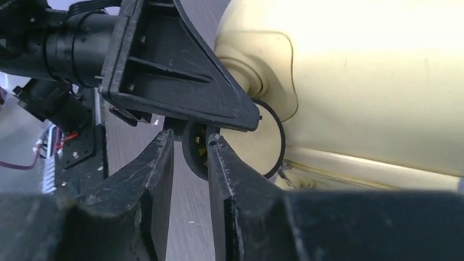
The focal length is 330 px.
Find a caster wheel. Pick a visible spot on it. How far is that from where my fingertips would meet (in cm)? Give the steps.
Where the fingertips would meet: at (189, 140), depth ≈ 14.9 cm
Caster wheel: at (257, 145), depth ≈ 20.8 cm
Ahead = object depth - fingertip depth = 20.8 - 14.9 = 5.9 cm
Right of the fingertips ≈ 4.2 cm
Down from the fingertips ≈ 1.1 cm
Straight-line distance = sqrt(ahead^2 + right^2 + down^2) = sqrt(5.9^2 + 4.2^2 + 1.1^2) = 7.3 cm
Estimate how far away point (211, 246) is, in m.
0.385
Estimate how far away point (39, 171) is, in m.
0.616
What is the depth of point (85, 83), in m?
0.244
